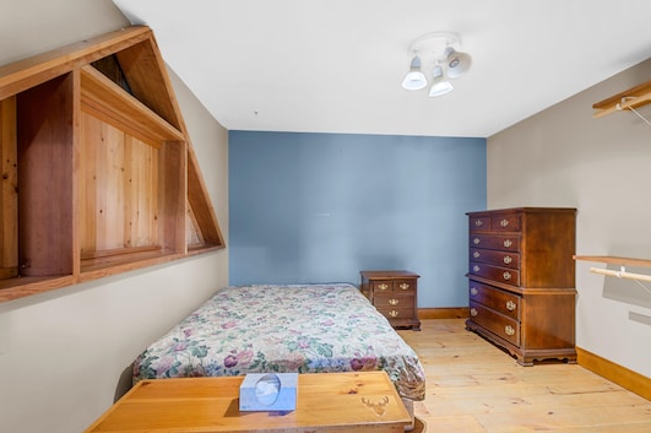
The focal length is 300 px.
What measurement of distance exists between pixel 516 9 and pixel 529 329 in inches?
90.0

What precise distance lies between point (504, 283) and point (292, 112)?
2569 millimetres

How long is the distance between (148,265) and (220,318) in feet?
2.08

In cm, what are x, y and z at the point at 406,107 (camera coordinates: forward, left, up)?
(275, -76, 101)

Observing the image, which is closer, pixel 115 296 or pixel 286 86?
pixel 115 296

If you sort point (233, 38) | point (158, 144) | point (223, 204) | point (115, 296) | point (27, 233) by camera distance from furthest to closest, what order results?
point (223, 204) > point (158, 144) > point (233, 38) > point (115, 296) > point (27, 233)

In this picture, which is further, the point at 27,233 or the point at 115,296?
the point at 115,296

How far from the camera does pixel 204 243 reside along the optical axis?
3.08m

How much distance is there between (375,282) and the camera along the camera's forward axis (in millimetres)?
3125

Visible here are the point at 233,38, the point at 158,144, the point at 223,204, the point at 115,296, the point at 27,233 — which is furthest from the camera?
the point at 223,204

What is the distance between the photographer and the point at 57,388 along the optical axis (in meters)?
1.14

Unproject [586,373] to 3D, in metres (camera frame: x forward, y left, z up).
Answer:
(2.19, -2.04, -1.22)

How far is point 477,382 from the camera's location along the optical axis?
2.08 metres

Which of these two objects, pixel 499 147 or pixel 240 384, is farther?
pixel 499 147

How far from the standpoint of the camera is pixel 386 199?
3.60 metres

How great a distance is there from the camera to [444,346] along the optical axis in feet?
8.89

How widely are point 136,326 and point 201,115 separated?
1.84m

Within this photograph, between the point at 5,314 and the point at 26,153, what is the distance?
1.84 feet

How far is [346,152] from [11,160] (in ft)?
9.50

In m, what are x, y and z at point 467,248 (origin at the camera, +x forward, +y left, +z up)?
(3.61, -1.79, -0.40)

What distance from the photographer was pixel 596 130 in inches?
88.2

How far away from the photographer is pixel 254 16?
1.57 meters

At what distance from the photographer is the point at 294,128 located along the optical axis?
3.43 meters
